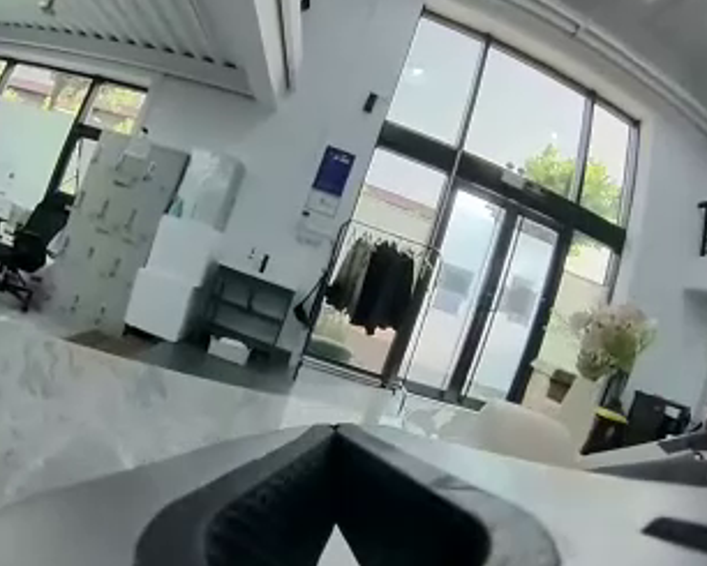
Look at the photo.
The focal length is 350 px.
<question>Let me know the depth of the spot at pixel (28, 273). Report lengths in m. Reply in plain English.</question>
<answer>The camera is separated from the spot at pixel (28, 273) by 2.55 metres.</answer>
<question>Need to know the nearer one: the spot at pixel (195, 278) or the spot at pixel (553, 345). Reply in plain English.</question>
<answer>Of the spot at pixel (195, 278) and the spot at pixel (553, 345), the one in front from the camera's view is the spot at pixel (195, 278).</answer>
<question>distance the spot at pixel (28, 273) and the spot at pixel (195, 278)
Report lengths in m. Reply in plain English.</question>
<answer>The direct distance between the spot at pixel (28, 273) and the spot at pixel (195, 278) works out to 1.81 metres.</answer>
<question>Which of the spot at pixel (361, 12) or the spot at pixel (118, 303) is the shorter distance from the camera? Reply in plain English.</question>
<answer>Between the spot at pixel (361, 12) and the spot at pixel (118, 303), the one closer to the camera is the spot at pixel (118, 303).</answer>
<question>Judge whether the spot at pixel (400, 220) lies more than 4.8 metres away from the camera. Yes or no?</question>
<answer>No.</answer>
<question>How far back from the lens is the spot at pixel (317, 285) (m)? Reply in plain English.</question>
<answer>From the lens, the spot at pixel (317, 285) is about 3.24 metres away.</answer>
